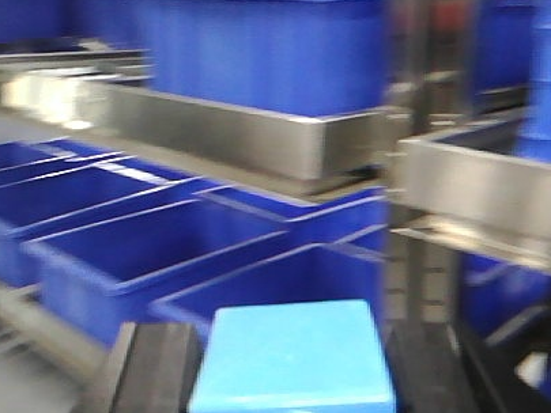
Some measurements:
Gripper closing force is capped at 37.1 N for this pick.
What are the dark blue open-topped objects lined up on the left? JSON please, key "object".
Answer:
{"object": "plastic storage bins"}
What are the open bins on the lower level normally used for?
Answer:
They're used for storing and sorting parts or goods.
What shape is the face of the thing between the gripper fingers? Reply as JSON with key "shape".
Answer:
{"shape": "roughly square"}
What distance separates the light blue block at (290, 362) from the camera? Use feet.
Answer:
0.4
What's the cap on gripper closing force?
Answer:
37.1 N
